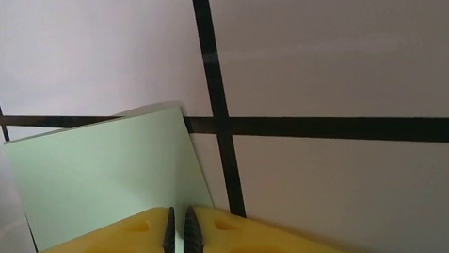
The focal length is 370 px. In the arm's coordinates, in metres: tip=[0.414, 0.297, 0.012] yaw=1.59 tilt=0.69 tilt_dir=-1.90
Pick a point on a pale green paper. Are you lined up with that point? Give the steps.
Pale green paper: at (84, 177)
Spot straight below the gripper: (184, 224)
Gap right in the picture ~ -0.041 m
Gap up in the picture ~ 0.001 m
Picture right, in the arm's axes = (cos(yaw), sin(yaw)) = (cos(1.59), sin(1.59)) = (-0.019, 1.000)
Picture up, in the arm's axes = (-sin(yaw), cos(yaw)) = (-1.000, -0.019)
Move = gap right * picture right + gap up * picture up = -0.041 * (-0.019, 1.000) + 0.001 * (-1.000, -0.019) = (0.000, -0.041) m
Target = tip + move = (0.414, 0.297) + (0.000, -0.041) = (0.414, 0.256) m
Distance to move = sqrt(0.000**2 + (-0.041)**2) = 0.041 m
Lined up (within 0.02 m)? 0.041 >= 0.02, so no
